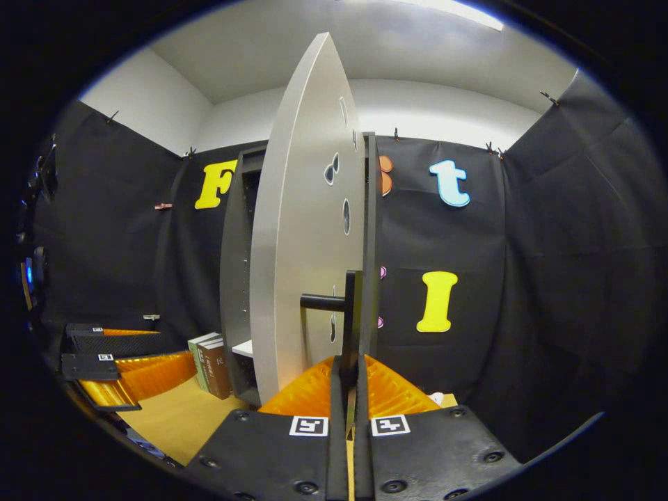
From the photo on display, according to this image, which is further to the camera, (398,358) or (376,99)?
(376,99)

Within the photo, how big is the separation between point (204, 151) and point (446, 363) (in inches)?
73.13

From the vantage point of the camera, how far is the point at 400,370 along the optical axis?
0.785 metres

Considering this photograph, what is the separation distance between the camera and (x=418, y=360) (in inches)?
30.59

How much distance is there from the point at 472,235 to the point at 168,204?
5.290 feet

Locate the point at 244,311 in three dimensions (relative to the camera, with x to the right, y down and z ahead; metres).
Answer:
(-0.228, 0.173, 0.516)

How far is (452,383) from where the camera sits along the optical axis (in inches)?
29.21

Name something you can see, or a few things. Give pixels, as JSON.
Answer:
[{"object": "dark upright door handle", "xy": [350, 313]}]

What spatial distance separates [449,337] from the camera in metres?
0.760

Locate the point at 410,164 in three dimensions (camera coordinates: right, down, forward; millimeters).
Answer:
(327, -427, 870)

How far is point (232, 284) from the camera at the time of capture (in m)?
0.495

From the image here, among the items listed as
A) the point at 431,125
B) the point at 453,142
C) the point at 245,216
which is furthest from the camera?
the point at 431,125

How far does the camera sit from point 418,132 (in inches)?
38.96

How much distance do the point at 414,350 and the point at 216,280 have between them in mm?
963

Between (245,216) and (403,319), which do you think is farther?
(403,319)

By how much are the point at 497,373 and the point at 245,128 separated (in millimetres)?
2217

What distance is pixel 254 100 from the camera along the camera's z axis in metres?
1.394

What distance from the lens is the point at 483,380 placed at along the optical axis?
2.227 feet
